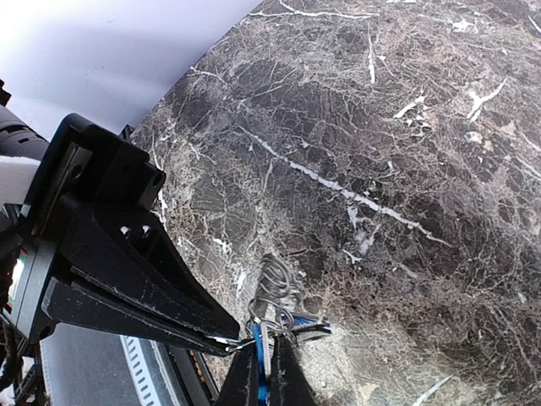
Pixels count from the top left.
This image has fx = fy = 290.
Say which is nearer to the lens: the surface at (57,305) or the surface at (23,81).
The surface at (57,305) is nearer.
Next, the distance between the surface at (23,81) and the surface at (34,146). [m]
It comes to 0.527 meters.
Which is closer to where the photo was taken from, the surface at (326,16) or the surface at (138,263)?
The surface at (138,263) is closest.
Tell me the distance from the viewpoint to the surface at (178,166). [m]
0.405 meters.
